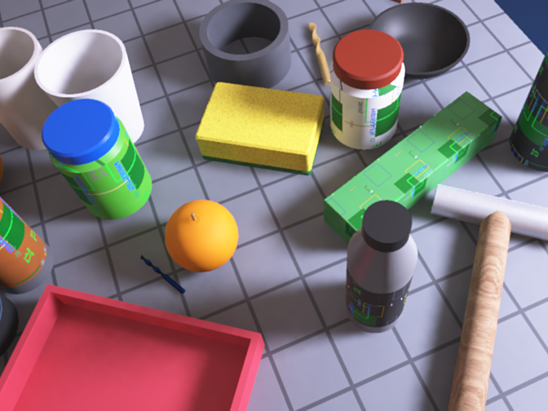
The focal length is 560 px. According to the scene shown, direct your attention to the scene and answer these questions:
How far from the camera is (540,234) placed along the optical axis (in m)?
0.466

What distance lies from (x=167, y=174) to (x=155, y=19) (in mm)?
224

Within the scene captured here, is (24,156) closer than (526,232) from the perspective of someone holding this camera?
No

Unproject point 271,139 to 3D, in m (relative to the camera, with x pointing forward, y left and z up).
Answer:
(0.517, 0.002, 0.061)

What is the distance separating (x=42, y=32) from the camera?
2.213 ft

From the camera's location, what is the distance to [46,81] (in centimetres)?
51.6

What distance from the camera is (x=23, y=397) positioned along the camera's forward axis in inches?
17.82

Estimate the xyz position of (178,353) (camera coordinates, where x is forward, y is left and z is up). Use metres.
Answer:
(0.458, 0.076, -0.119)

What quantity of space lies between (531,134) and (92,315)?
40.6 cm

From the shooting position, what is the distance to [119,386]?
0.449m

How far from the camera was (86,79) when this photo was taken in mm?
563

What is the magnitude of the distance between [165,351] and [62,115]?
208 millimetres

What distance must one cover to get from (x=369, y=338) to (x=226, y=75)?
0.983 feet

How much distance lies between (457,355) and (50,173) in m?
0.414

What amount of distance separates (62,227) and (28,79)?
5.36 inches

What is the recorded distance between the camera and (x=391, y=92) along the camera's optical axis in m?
0.478

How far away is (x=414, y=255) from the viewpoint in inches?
14.50

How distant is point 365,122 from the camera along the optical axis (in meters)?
0.504

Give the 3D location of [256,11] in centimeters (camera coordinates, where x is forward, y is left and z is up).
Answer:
(60.6, 1.9, 20.7)
